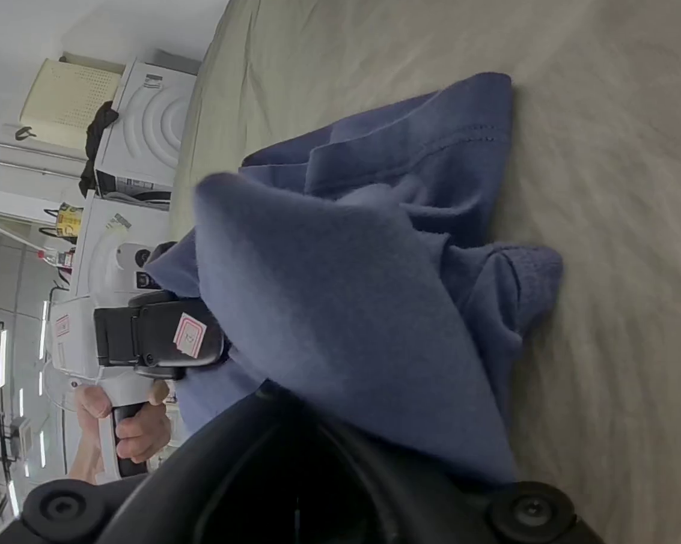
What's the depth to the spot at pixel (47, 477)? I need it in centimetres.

221.7

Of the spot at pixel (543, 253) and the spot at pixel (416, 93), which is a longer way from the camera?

spot at pixel (416, 93)

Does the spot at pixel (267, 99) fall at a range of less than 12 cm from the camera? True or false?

False.

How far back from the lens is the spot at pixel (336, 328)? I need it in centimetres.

7.1

